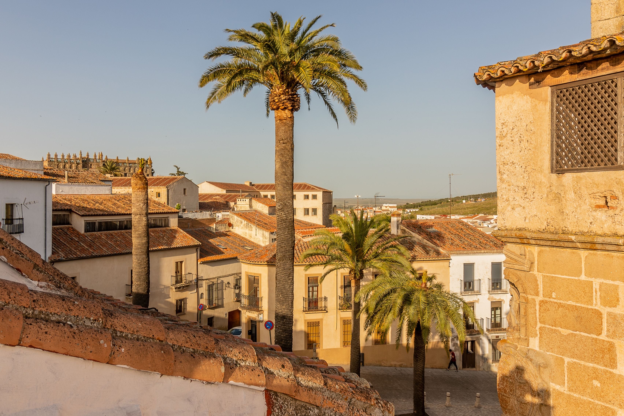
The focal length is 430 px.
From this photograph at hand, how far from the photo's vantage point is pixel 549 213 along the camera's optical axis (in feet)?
17.9

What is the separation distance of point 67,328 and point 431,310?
48.4 feet

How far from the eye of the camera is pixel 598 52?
4.88 meters

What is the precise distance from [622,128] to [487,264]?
2229 cm

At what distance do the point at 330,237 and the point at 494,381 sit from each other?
12587 millimetres

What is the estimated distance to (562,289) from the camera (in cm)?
537

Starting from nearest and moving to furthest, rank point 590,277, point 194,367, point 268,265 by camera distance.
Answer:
point 194,367, point 590,277, point 268,265

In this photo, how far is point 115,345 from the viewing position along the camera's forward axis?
7.95 ft

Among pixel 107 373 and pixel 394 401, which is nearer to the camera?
pixel 107 373

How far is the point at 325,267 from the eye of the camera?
899 inches

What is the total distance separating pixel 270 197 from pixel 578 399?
233 feet

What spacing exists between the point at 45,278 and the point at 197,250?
2626cm

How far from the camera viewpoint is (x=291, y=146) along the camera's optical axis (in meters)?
13.4

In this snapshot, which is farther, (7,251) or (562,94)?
(562,94)

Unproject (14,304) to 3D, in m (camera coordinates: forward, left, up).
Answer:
(2.18, 1.50, -0.49)

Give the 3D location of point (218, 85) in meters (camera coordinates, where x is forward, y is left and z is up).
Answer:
(14.45, 3.13, 4.10)

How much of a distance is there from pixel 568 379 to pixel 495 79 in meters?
3.99

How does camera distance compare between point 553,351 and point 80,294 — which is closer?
point 80,294

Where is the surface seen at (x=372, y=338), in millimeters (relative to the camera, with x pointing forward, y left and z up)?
(23594, -3318, -7142)

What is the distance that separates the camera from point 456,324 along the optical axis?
15.3m

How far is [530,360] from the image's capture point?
5.62 m

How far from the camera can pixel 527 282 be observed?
570 centimetres

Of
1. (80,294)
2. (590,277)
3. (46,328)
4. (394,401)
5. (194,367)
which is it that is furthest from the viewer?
(394,401)
